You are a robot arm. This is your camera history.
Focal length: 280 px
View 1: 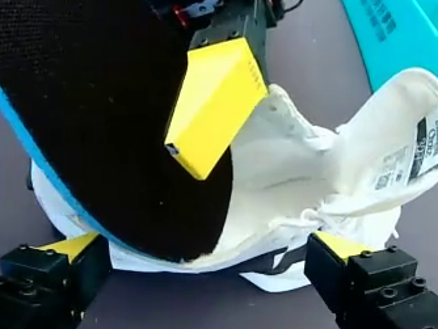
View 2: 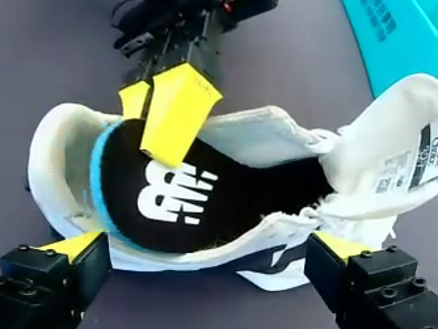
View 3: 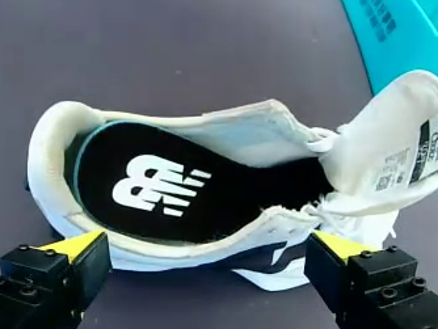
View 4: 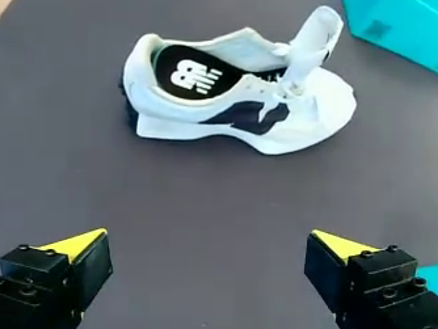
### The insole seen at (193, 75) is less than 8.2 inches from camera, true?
No

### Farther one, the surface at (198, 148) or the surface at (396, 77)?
The surface at (396, 77)

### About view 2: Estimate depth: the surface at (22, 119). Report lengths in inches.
8.0 inches

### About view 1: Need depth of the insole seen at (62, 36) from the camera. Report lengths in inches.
2.0 inches

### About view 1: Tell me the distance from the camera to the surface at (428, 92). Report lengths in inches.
4.0 inches

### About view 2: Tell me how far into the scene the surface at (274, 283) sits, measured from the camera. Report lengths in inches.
7.8 inches

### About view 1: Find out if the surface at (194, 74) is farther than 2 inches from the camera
Yes

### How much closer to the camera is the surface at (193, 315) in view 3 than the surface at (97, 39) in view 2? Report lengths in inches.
2.9 inches

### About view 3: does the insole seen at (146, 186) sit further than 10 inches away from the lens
No

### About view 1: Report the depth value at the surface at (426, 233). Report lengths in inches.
11.2 inches

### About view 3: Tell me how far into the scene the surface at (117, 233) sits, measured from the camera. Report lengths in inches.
4.8 inches

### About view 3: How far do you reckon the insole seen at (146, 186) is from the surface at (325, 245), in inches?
3.5 inches

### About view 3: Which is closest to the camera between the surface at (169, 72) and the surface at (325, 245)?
The surface at (325, 245)

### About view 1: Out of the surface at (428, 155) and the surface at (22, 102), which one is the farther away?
The surface at (428, 155)

